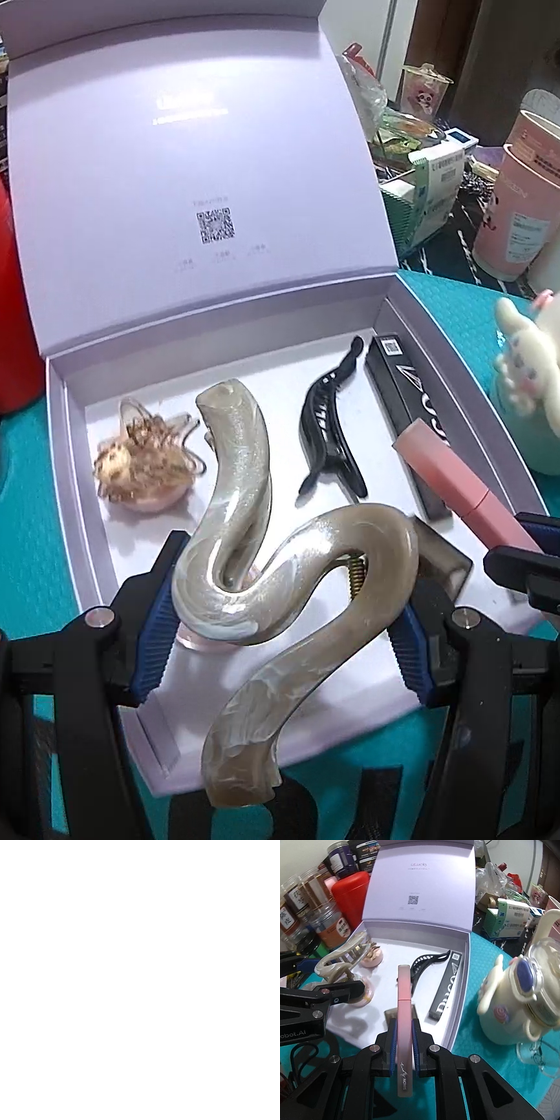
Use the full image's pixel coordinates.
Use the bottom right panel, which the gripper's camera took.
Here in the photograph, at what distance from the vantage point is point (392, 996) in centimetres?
22.3

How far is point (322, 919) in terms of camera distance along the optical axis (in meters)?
0.21

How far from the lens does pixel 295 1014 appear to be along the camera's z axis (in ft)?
0.17

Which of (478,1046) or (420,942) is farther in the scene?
(420,942)

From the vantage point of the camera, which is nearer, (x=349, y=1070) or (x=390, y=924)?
(x=349, y=1070)

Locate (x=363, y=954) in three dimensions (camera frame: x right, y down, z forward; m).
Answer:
(-0.072, -0.034, 0.157)

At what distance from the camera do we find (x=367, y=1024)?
0.659 feet

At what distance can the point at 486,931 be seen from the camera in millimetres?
282

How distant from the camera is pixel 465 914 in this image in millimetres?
204

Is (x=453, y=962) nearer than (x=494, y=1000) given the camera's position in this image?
No

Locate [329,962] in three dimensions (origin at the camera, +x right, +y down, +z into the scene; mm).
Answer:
(-104, -22, 126)

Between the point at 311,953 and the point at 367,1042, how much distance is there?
0.25m

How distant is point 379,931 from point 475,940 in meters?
0.21

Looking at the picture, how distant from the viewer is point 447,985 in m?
0.20

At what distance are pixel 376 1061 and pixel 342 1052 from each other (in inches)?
6.88

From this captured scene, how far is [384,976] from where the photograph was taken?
0.24 metres

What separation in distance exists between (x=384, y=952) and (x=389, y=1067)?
243mm
